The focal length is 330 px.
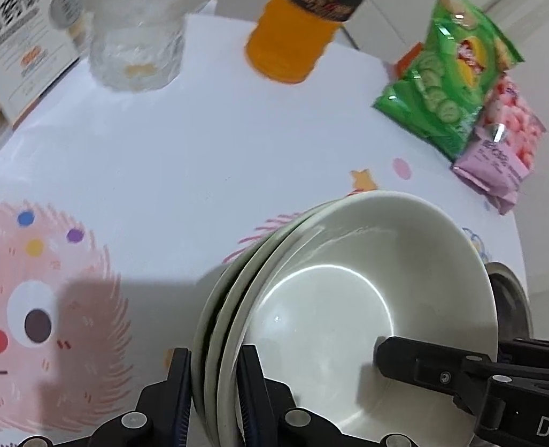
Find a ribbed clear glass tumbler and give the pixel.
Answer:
(140, 40)

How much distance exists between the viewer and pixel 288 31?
24.1cm

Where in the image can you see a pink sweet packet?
(503, 148)

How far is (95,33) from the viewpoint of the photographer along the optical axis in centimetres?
18.5

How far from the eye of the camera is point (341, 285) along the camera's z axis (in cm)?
13.7

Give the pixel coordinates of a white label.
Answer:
[3,25]

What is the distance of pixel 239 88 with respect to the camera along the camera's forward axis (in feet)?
0.896

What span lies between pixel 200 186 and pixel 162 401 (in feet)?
0.568

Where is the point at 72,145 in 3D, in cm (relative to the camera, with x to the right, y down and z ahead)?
(-14.1, -6.1, 20.0)

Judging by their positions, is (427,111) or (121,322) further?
(427,111)

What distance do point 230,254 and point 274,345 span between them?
0.103 meters

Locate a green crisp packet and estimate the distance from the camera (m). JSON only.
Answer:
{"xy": [450, 73], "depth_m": 0.285}

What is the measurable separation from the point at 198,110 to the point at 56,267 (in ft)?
0.523

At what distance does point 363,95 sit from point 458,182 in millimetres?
160

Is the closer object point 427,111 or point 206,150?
point 206,150

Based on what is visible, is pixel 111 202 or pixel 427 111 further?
pixel 427 111

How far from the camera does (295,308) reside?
0.432ft

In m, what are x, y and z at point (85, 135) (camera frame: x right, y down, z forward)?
(-0.134, -0.070, 0.206)

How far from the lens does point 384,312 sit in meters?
0.144

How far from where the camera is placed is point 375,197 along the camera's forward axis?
0.101 meters

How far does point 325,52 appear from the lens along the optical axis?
0.343m
